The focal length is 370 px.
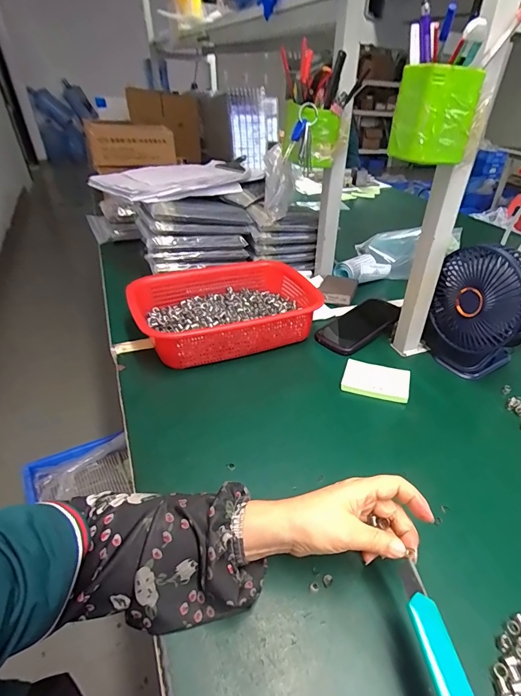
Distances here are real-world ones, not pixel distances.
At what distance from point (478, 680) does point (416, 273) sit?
47.7cm

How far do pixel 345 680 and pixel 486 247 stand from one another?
0.513 meters

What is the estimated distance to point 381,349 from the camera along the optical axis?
63.2 cm

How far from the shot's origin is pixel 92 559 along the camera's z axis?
0.287 metres

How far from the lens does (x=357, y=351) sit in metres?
0.612

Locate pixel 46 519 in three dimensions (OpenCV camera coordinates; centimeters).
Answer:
(-16.1, 13.2, 28.9)

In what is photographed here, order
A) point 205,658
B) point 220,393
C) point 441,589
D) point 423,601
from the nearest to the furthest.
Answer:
point 423,601, point 205,658, point 441,589, point 220,393

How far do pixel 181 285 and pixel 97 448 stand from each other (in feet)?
2.319

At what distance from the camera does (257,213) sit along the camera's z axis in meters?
0.828

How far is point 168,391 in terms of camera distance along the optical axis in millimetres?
549

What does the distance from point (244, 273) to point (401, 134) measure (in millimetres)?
365

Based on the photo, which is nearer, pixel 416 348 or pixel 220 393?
pixel 220 393

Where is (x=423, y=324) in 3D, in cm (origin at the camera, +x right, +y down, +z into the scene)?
(26.5, -3.7, 58.3)

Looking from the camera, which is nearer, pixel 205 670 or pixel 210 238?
pixel 205 670

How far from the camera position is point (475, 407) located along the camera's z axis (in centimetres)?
49.8

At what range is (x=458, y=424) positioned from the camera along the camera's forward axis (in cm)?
47.0

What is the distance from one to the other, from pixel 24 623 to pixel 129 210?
43.22 inches

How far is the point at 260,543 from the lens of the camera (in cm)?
28.9

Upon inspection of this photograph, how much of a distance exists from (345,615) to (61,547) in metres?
0.230

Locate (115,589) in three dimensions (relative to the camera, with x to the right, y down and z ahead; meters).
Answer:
(-0.113, 0.192, 0.287)

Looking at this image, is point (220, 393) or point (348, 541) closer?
point (348, 541)

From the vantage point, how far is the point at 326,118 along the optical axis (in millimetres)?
654

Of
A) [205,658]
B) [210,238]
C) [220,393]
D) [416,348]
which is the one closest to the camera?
[205,658]
